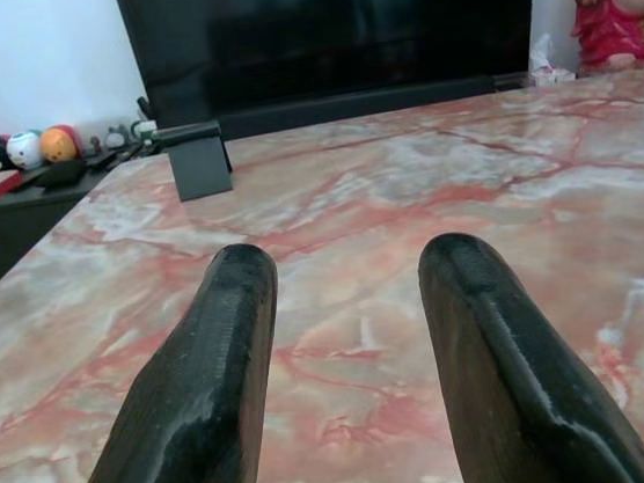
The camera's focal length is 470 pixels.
the small black stand @ (x=199, y=159) depth estimate: 565 mm
pixel (x=434, y=458) depth: 216 mm
distance camera to pixel (x=448, y=167): 516 mm
pixel (x=196, y=162) camera range: 565 mm
farther of pixel (x=356, y=286) and pixel (x=203, y=209): pixel (x=203, y=209)
farther from lens, pixel (x=52, y=247) or pixel (x=634, y=402): pixel (x=52, y=247)
the small black stand @ (x=199, y=159) to pixel (x=634, y=402) dist: 485 mm
direct distance pixel (x=196, y=162)–pixel (x=52, y=247): 185 mm
